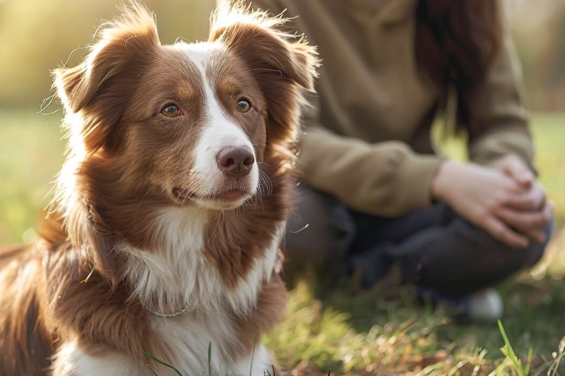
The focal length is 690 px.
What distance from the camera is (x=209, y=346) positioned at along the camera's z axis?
2.43 m

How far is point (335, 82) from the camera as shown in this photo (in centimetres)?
391

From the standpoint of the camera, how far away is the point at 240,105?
2566mm

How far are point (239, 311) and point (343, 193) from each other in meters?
1.23

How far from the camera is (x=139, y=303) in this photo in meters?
2.45

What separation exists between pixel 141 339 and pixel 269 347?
1009 millimetres

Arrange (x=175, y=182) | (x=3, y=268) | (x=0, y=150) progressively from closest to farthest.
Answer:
(x=175, y=182)
(x=3, y=268)
(x=0, y=150)

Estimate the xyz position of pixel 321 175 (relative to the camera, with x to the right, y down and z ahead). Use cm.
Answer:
(20, -6, 359)

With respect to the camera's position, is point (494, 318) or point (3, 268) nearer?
point (3, 268)

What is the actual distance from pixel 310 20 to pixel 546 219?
163cm

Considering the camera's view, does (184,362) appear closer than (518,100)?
Yes

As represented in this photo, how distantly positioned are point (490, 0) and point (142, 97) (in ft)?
7.98

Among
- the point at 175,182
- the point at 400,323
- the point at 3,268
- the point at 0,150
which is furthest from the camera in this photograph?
the point at 0,150

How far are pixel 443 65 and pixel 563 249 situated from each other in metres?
2.13

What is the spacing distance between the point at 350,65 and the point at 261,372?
6.32ft

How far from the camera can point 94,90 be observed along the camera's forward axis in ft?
7.83

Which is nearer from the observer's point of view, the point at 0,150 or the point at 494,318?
the point at 494,318

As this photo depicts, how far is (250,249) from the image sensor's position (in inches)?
103

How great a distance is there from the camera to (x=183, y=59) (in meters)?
2.51

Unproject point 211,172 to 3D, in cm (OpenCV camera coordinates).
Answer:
(-24, -5, 229)

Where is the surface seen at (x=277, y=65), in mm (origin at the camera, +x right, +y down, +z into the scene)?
(-21, -489, 2727)

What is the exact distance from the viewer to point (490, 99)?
4.05 meters

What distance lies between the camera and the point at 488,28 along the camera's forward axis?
155 inches
